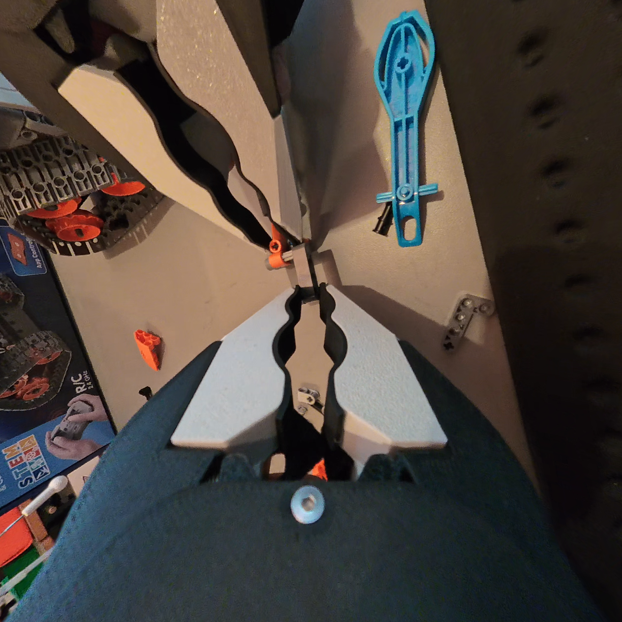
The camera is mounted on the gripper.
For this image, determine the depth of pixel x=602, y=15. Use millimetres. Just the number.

89

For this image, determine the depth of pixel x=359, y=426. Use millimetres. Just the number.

67

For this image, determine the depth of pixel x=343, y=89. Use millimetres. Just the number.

145

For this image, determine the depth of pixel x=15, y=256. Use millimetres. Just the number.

292

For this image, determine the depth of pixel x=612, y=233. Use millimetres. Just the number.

100

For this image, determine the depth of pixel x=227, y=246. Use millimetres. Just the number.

203

